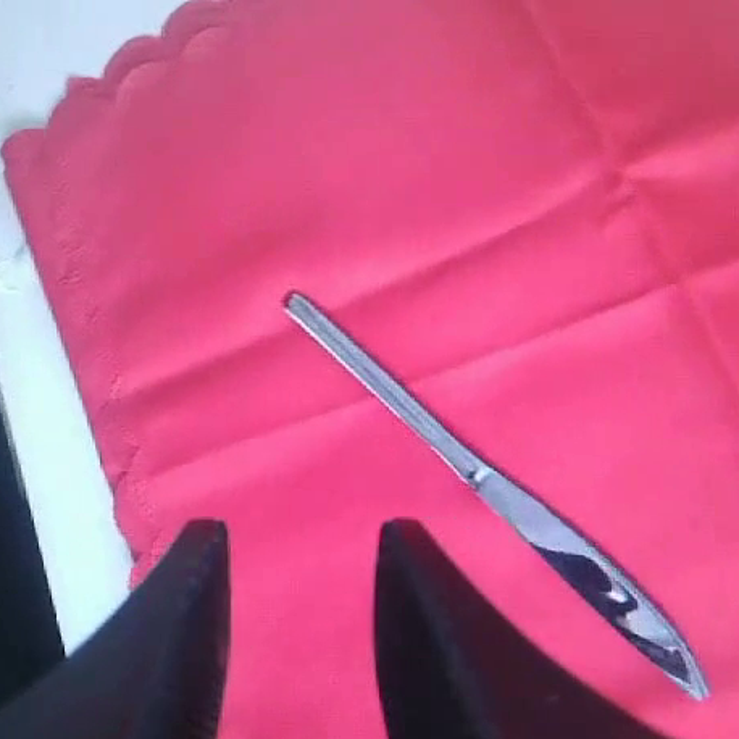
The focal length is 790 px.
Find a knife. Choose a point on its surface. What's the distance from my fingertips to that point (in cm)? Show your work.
Where the fingertips would meet: pixel (308, 579), depth: about 12.0 cm
Knife: pixel (583, 565), depth: about 29.2 cm
Forward = object depth - fingertip depth = 29.2 - 12.0 = 17.2 cm
Right of the fingertips: about 10.2 cm
Down from the fingertips: about 4.3 cm
Total distance = sqrt(forward^2 + right^2 + down^2) = sqrt(17.2^2 + 10.2^2 + 4.3^2) = 20.5 cm
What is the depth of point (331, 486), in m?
0.33
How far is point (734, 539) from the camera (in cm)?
27.9
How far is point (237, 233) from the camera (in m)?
0.37
